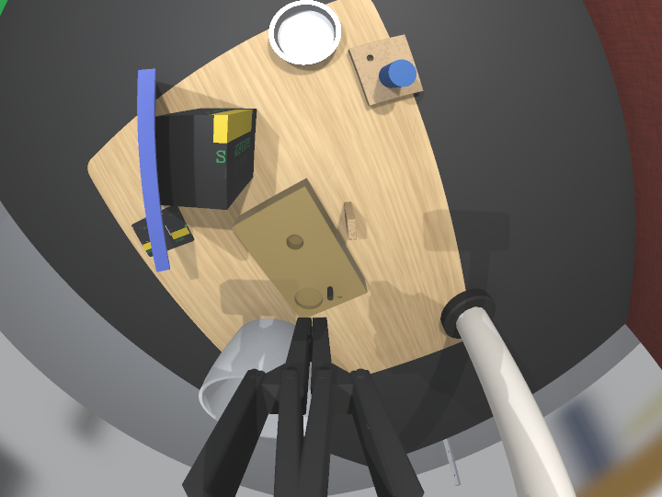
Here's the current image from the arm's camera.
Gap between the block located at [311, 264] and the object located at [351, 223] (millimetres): 14
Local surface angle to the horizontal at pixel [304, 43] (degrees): 0
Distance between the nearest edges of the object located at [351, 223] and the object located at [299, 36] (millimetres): 153
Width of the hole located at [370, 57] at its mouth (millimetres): 7
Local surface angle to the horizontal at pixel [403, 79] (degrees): 0
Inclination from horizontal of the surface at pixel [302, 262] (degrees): 0
